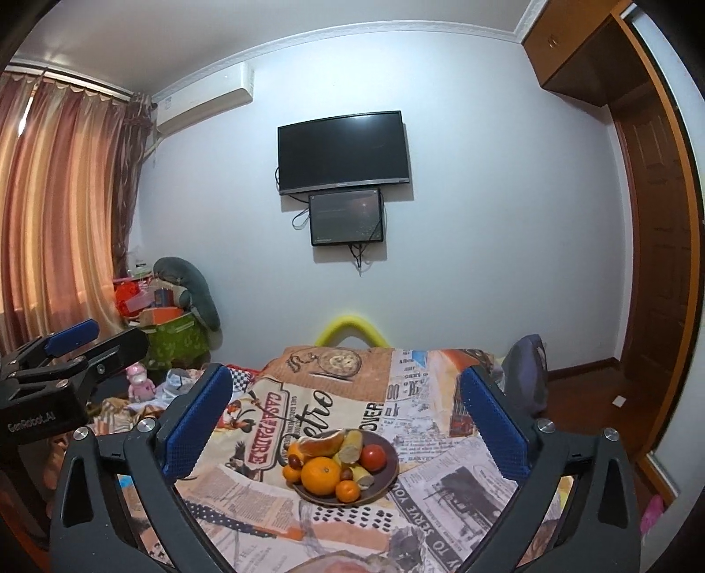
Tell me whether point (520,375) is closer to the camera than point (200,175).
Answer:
Yes.
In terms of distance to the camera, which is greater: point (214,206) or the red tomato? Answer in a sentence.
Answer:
Between point (214,206) and the red tomato, the one lying at greater depth is point (214,206).
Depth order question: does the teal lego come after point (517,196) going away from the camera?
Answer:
This photo doesn't show any teal lego.
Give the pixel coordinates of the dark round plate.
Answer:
(388,476)
